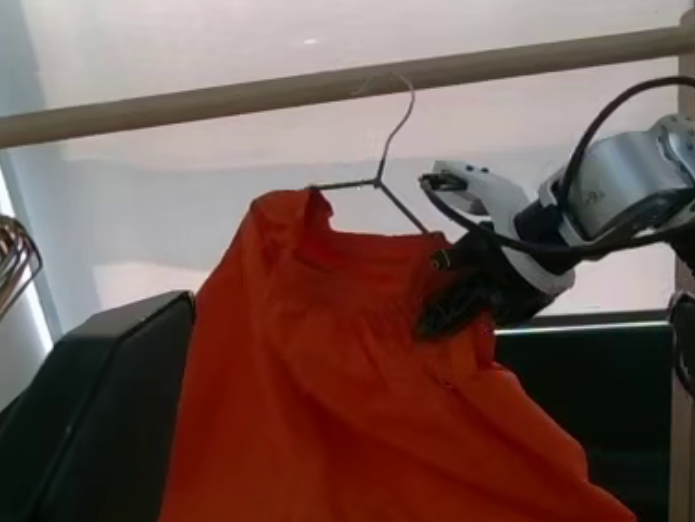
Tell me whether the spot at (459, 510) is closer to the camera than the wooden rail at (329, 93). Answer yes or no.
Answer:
yes
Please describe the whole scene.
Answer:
A red-orange garment is on a thin wire hanger below a wooden rod. A silver and black robot arm with a dark gripper reaches in from the right and touches the garment near its top. Behind them is a pale, smooth background, with dark surfaces lower down.
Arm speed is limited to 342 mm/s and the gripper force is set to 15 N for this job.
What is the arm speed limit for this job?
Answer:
The arm speed limit is 342 mm/s.
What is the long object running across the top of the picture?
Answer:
It is a round, light-coloured wooden rod.
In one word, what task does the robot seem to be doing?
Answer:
Hanging
